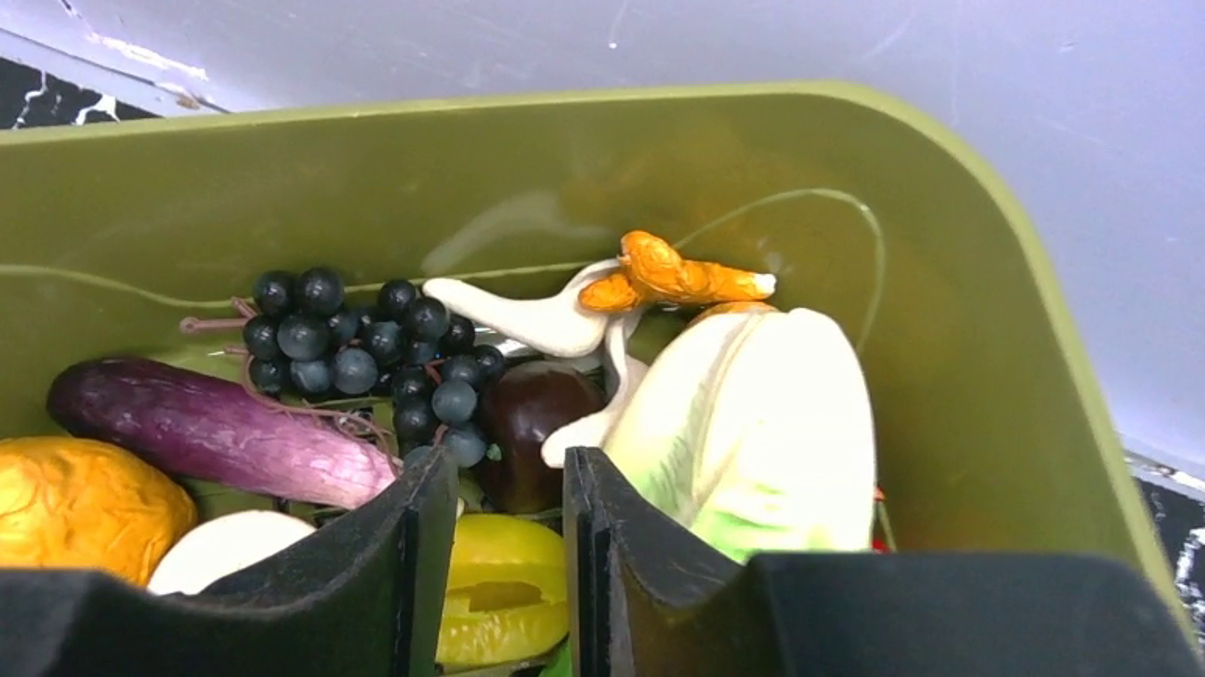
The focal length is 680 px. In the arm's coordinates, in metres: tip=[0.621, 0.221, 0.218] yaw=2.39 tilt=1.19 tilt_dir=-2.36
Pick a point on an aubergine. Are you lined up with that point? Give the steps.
Aubergine: at (204, 427)
Where the gripper would land if it went straight down: (487, 523)
Gap right in the image ≈ -0.112 m
Gap up in the image ≈ 0.036 m
Image right, in the arm's axes = (cos(yaw), sin(yaw)) = (cos(2.39), sin(2.39)) = (-0.731, 0.683)
Image up, in the arm's axes = (-sin(yaw), cos(yaw)) = (-0.683, -0.731)
Move = gap right × image right + gap up × image up = -0.112 × (-0.731, 0.683) + 0.036 × (-0.683, -0.731) = (0.057, -0.103) m
Goal = tip + move = (0.621, 0.221) + (0.057, -0.103) = (0.678, 0.118) m
Length of the move = √(0.057² + (-0.103)²) = 0.118 m
Lined up (within 0.02 m)? 0.118 ≥ 0.02, so no
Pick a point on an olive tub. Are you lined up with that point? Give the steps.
Olive tub: at (976, 358)
Where the gripper would land if it went straight down: (487, 523)
Gap right in the image ≈ 0.169 m
Gap up in the image ≈ 0.048 m
Image right, in the arm's axes = (cos(yaw), sin(yaw)) = (cos(2.39), sin(2.39)) = (-0.731, 0.683)
Image up, in the arm's axes = (-sin(yaw), cos(yaw)) = (-0.683, -0.731)
Move = gap right × image right + gap up × image up = 0.169 × (-0.731, 0.683) + 0.048 × (-0.683, -0.731) = (-0.156, 0.080) m
Goal = tip + move = (0.621, 0.221) + (-0.156, 0.080) = (0.465, 0.301) m
Length of the move = √((-0.156)² + 0.080²) = 0.175 m
Lined up (within 0.02 m)? 0.175 ≥ 0.02, so no
